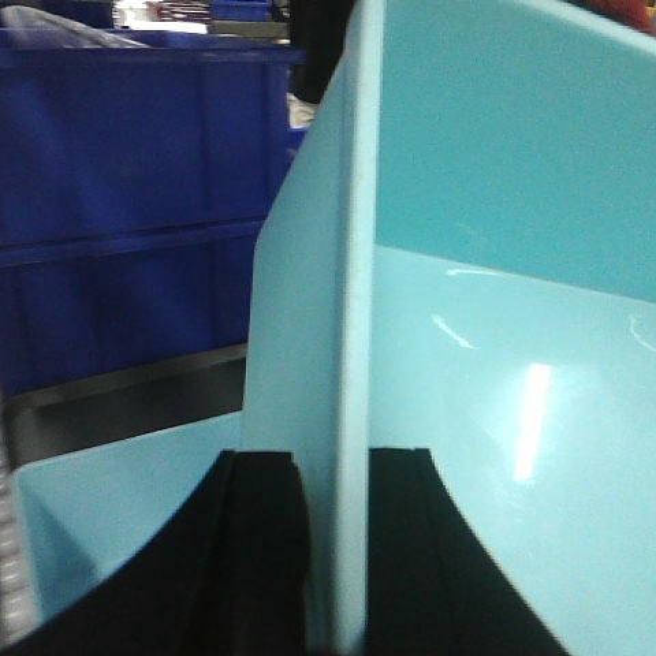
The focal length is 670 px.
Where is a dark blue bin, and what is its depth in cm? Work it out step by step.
Pixel: (84, 142)
Opposite edges: (100, 49), (100, 237)
Size in the image = 237 - 49 = 188 px
Physical size ~ 16.7 cm
Depth = focal length * physical size / size in the image = 670 * 16.7 / 188 = 59.5 cm
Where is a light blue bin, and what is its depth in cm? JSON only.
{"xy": [511, 263], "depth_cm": 23.7}
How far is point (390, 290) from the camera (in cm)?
22.1
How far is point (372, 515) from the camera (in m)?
0.092
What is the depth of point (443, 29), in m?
0.171
